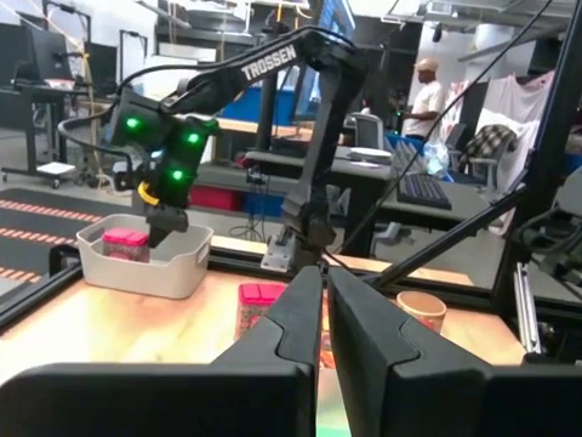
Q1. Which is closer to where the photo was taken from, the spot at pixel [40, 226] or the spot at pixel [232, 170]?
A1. the spot at pixel [232, 170]

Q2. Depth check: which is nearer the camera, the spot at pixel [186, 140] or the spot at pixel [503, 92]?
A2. the spot at pixel [186, 140]

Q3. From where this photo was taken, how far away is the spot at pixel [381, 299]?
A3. 8.3 centimeters

